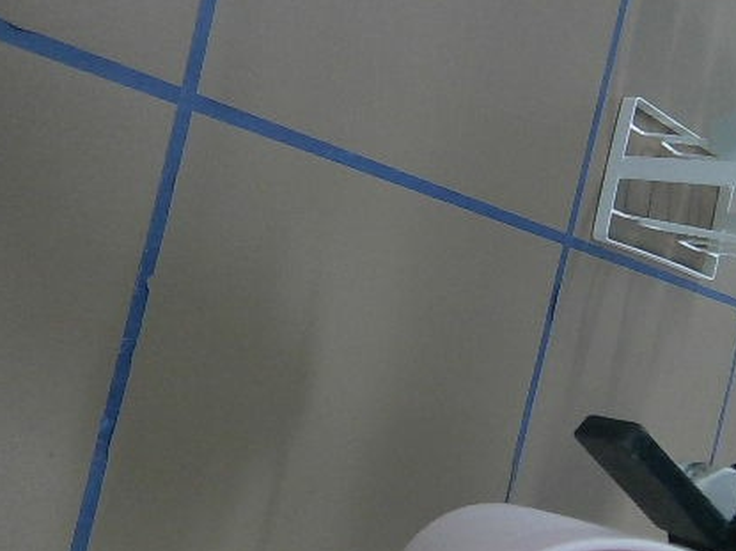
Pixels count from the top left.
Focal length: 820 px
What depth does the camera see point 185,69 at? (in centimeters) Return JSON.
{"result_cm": 45.0}

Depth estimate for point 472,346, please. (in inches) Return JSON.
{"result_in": 25.8}

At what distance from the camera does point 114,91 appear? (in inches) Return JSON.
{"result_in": 16.7}

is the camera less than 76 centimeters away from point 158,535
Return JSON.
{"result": true}

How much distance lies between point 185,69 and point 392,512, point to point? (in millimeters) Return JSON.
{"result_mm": 358}

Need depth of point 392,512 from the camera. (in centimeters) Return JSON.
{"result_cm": 62.1}

